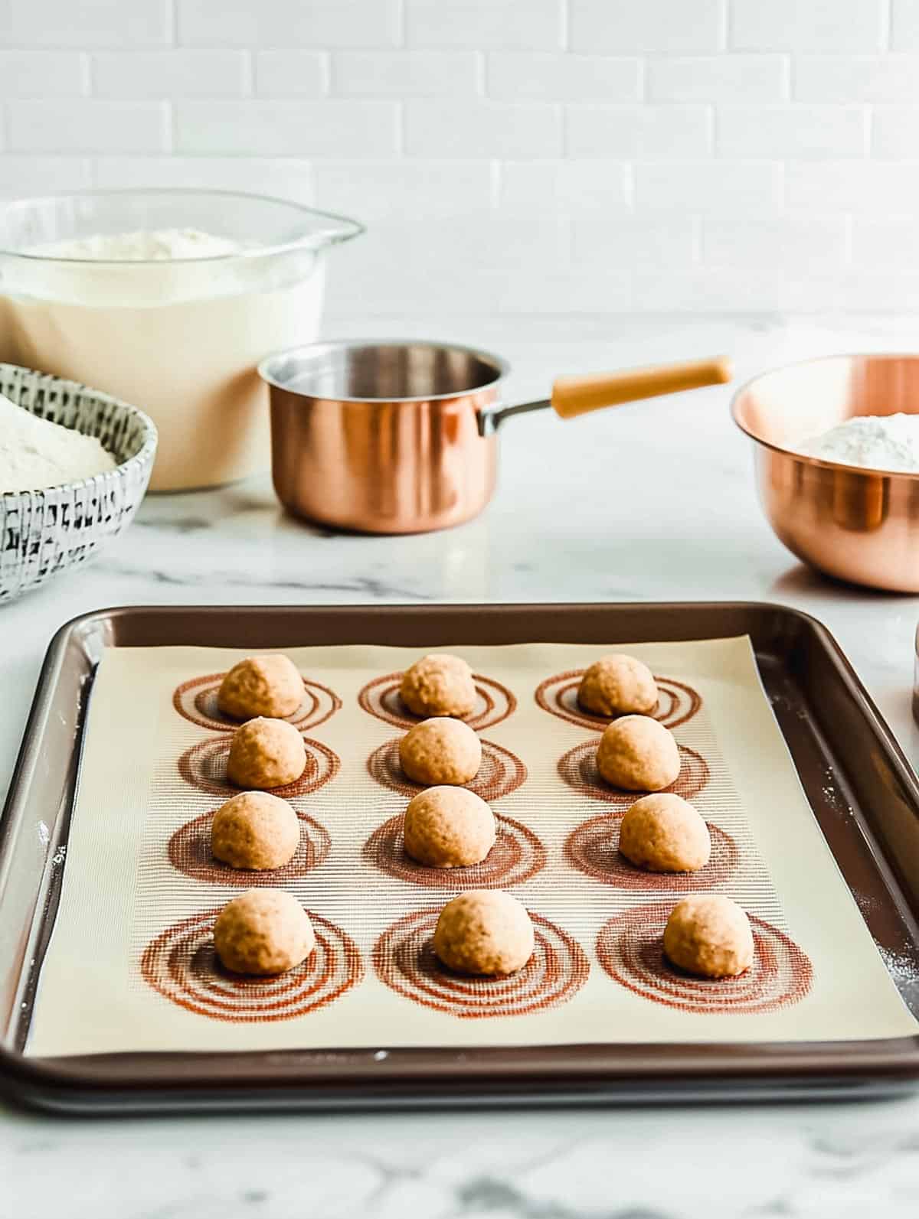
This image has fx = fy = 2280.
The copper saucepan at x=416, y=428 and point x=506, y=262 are forty-eight centimetres apart.
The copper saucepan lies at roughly one hundred twenty-one centimetres from the camera.
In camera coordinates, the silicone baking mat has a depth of ninety-four centimetres.
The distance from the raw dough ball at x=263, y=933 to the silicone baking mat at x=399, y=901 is seven centimetres.
